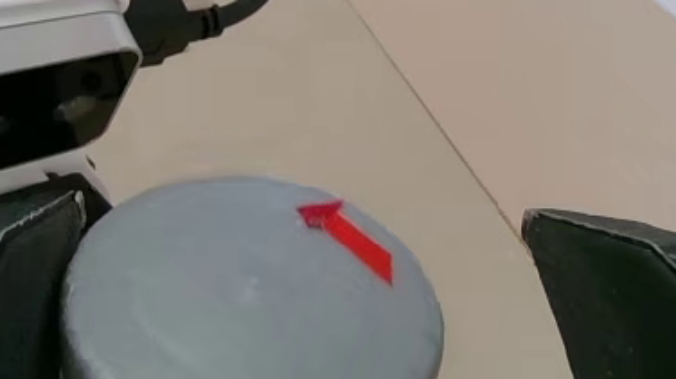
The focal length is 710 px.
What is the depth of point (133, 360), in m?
0.07
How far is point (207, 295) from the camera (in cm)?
8.2
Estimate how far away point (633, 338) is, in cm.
7.6
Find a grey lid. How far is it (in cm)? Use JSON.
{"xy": [245, 365], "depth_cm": 7.4}
